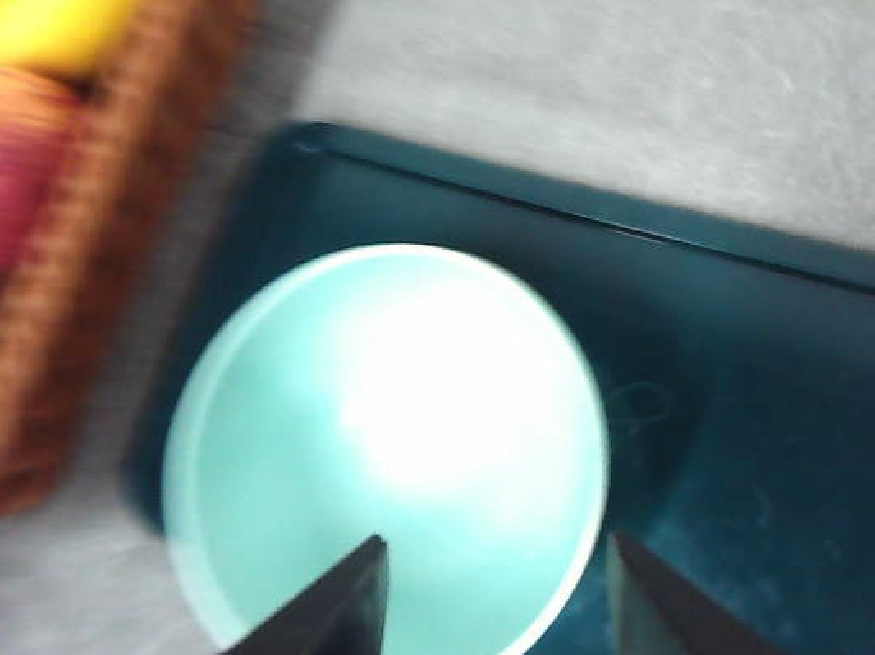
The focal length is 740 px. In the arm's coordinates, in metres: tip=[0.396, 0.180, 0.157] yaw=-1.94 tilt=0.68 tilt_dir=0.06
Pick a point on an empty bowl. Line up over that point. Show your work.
Empty bowl: at (388, 467)
Where the gripper would land: (574, 559)
Error right in the picture ≈ -0.074 m
Error up in the picture ≈ 0.030 m
Picture right, in the arm's axes = (cos(yaw), sin(yaw)) = (cos(-1.94), sin(-1.94)) = (-0.361, -0.933)
Picture up, in the arm's axes = (-sin(yaw), cos(yaw)) = (0.933, -0.361)
Move = error right * picture right + error up * picture up = -0.074 * (-0.361, -0.933) + 0.030 * (0.933, -0.361) = (0.055, 0.058) m
Goal = tip + move = (0.396, 0.180) + (0.055, 0.058) = (0.451, 0.238) m
Length of the move = sqrt(0.055^2 + 0.058^2) = 0.080 m
Lined up before the move (within 0.02 m)? 0.080 >= 0.02, so no
